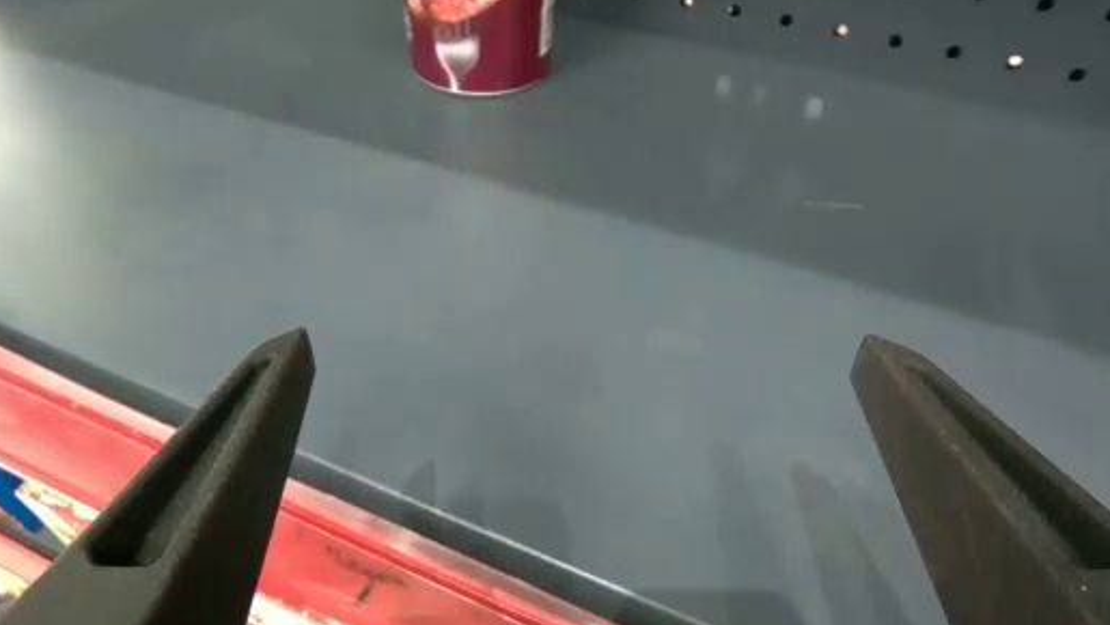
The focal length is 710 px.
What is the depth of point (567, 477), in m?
0.224
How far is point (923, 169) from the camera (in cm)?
34.7
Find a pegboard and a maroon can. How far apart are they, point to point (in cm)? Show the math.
Pegboard: at (1108, 57), depth ≈ 38.4 cm
Maroon can: at (477, 29), depth ≈ 35.5 cm
Gap in the image plane ≈ 34.5 cm
Depth gap = 38.4 − 35.5 = 2.9 cm
Straight-line distance = √(gap in the image plane² + depth gap²) = √(34.5² + 2.9²) = 34.6 cm
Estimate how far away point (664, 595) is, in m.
0.199
